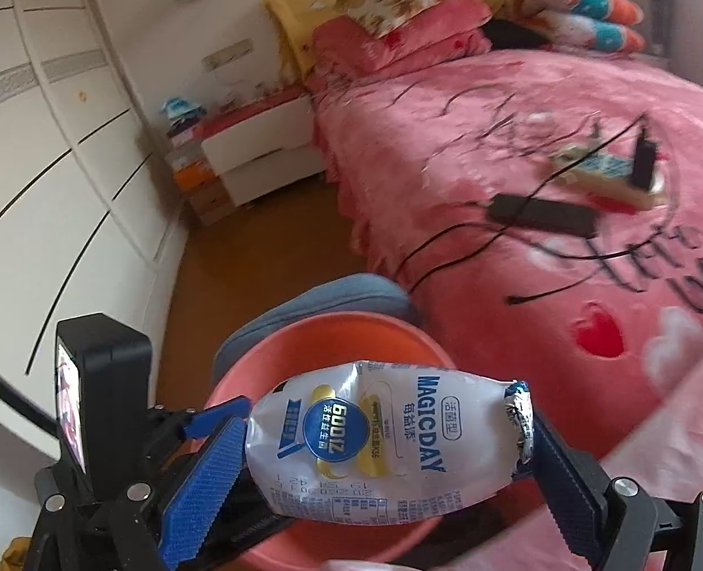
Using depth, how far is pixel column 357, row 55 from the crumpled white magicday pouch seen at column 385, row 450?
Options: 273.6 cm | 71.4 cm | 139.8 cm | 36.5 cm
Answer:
139.8 cm
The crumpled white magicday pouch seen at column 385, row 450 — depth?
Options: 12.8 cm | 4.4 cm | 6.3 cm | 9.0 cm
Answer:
9.0 cm
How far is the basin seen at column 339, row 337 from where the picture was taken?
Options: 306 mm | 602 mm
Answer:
306 mm
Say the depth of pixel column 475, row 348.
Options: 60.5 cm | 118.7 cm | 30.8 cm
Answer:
30.8 cm
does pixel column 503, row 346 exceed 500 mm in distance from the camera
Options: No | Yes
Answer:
No
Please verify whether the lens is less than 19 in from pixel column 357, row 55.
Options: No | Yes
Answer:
No
